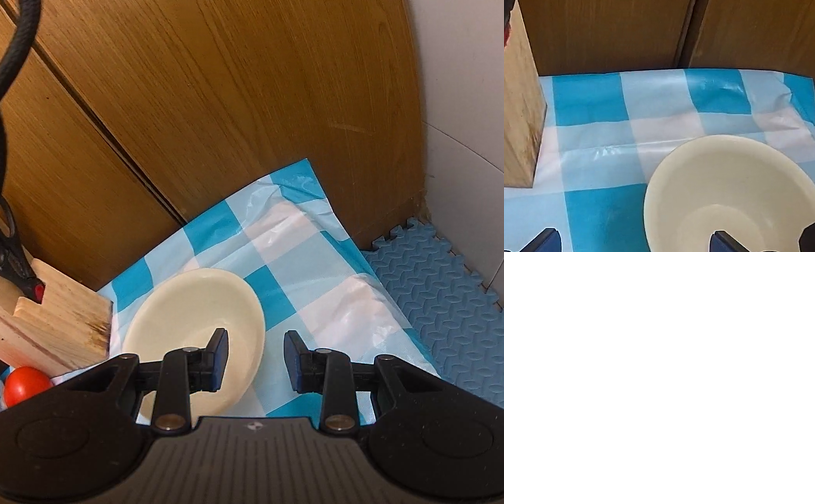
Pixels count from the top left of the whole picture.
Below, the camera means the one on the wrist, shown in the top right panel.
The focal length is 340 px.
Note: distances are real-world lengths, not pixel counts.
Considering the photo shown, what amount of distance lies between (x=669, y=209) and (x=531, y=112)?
11.2cm

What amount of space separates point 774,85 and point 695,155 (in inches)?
6.70

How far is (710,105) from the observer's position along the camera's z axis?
29.5 cm

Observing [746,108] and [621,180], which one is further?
[746,108]

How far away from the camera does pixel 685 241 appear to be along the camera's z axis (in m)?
0.203

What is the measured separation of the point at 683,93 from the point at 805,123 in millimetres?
126

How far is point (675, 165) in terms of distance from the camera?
0.194 metres

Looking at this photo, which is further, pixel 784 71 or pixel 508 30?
pixel 784 71

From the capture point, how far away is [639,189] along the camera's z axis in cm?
23.0

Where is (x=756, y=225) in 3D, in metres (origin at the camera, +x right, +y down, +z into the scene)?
(0.065, 0.065, 0.215)

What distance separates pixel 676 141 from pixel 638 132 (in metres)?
0.030

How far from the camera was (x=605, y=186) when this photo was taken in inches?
8.91

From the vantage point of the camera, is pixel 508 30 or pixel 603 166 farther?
pixel 603 166

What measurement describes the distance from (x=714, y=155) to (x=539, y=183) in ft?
0.377

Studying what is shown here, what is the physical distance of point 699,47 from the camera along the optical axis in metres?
0.296

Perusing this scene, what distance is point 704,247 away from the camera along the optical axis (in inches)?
8.15

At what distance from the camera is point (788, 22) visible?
292 mm

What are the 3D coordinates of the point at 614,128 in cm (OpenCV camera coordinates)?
(-3.4, 0.2, 26.0)

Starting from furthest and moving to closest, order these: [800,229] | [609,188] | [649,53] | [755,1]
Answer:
[649,53] → [755,1] → [609,188] → [800,229]

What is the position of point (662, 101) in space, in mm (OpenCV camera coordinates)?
(3, -20, 285)

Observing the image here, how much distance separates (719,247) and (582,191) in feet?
0.386

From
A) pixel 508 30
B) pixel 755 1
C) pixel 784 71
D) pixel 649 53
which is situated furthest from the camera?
pixel 784 71

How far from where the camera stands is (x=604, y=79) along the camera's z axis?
0.285 metres
